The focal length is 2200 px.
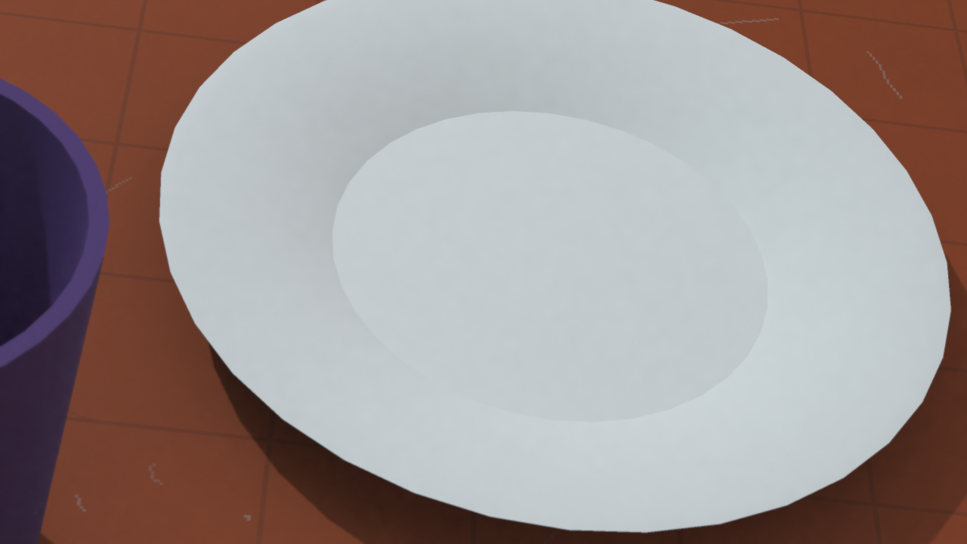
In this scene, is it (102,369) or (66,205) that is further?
(102,369)

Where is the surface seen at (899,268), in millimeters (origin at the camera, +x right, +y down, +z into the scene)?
(86, -1, 456)

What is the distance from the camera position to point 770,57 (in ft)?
1.64

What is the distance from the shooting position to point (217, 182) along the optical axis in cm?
44.5

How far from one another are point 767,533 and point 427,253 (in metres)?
0.09

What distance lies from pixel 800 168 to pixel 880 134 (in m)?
0.04

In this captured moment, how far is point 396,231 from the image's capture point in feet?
1.49

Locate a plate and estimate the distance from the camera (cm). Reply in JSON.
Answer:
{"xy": [555, 257], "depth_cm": 45.7}

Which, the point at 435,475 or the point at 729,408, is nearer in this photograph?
the point at 435,475

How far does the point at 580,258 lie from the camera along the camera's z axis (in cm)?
45.8

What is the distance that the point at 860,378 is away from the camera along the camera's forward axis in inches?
17.03

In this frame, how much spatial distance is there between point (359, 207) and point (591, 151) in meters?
0.06

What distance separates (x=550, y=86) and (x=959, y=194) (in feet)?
0.31

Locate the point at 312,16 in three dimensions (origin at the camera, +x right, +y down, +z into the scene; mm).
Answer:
(-38, -56, 485)

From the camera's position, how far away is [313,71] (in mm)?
475

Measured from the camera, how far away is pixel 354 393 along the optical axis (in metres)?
0.41

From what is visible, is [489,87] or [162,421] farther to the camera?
[489,87]

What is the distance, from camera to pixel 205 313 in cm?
41.6
